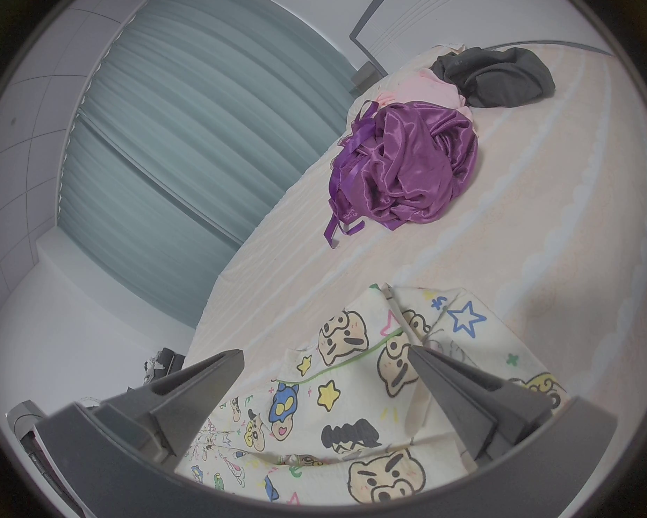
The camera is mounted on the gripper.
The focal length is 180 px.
distance to the spot at 240,156 minus distance to the spot at 377,185: 99.1 cm.
depth to the spot at 334,268: 25.4 cm.
the spot at 249,419 camera range: 18.3 cm.
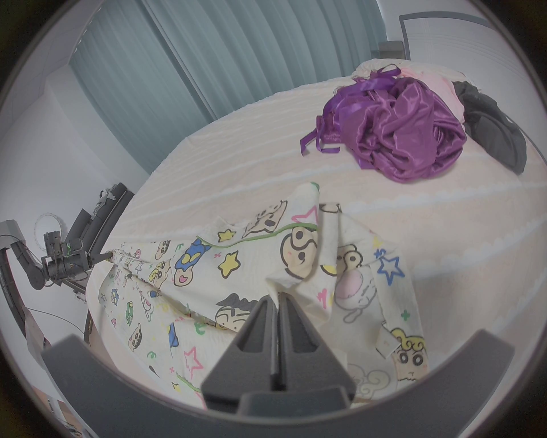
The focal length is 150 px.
depth to the spot at 303,104: 44.1 cm.
the spot at 367,191 camera range: 15.4 cm.
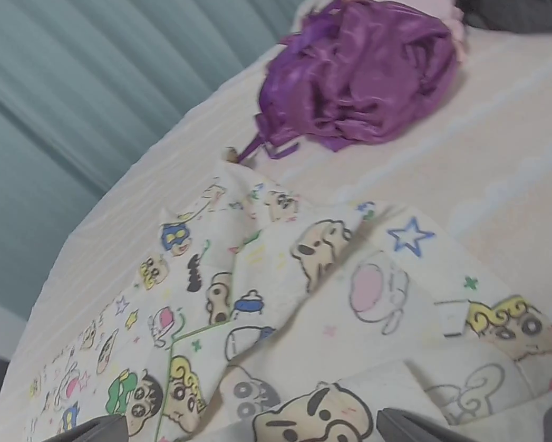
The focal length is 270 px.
depth to the spot at 51,179: 131.5 cm.
the spot at 42,159 camera range: 124.9 cm.
